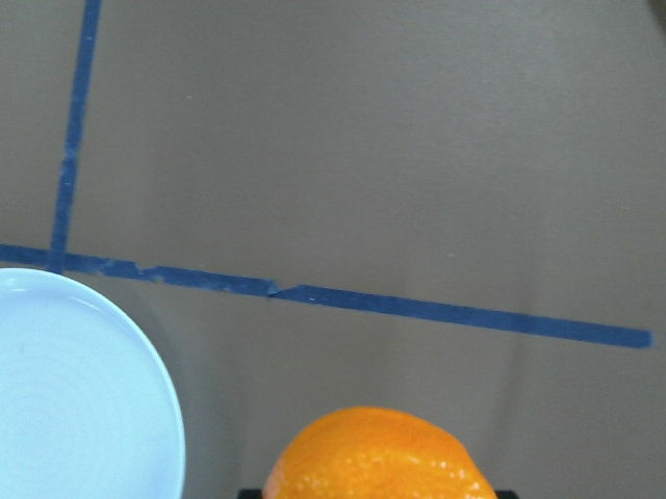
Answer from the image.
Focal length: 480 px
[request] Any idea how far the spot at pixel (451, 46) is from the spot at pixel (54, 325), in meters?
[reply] 0.274
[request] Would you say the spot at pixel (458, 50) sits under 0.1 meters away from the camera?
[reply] No
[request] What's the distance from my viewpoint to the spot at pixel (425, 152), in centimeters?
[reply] 26.4
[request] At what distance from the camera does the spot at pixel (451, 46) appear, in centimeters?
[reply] 26.7
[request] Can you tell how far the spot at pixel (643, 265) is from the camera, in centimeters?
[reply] 25.2
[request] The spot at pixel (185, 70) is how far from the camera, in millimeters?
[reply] 278
